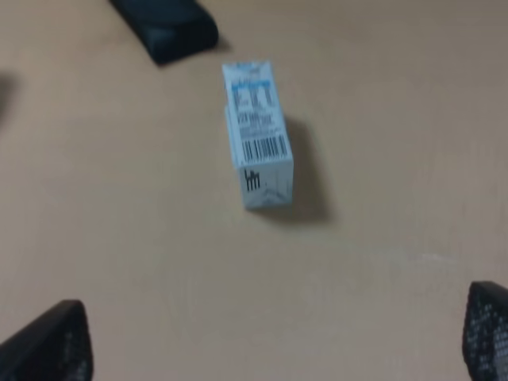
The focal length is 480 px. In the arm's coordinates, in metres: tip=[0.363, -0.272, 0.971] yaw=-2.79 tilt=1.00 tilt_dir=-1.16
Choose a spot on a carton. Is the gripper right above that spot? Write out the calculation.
Carton: at (259, 135)
Spot straight below the gripper: below the image
Gap right in the image ≈ -0.014 m
Gap up in the image ≈ 0.204 m
Image right, in the arm's axes = (cos(yaw), sin(yaw)) = (cos(-2.79), sin(-2.79)) = (-0.939, -0.344)
Image up, in the arm's axes = (-sin(yaw), cos(yaw)) = (0.344, -0.939)
Move = gap right × image right + gap up × image up = -0.014 × (-0.939, -0.344) + 0.204 × (0.344, -0.939) = (0.083, -0.187) m
Goal = tip + move = (0.363, -0.272) + (0.083, -0.187) = (0.446, -0.459) m
Distance to move = √(0.083² + (-0.187)²) = 0.205 m
Lined up (within 0.02 m)? 0.205 ≥ 0.02, so no
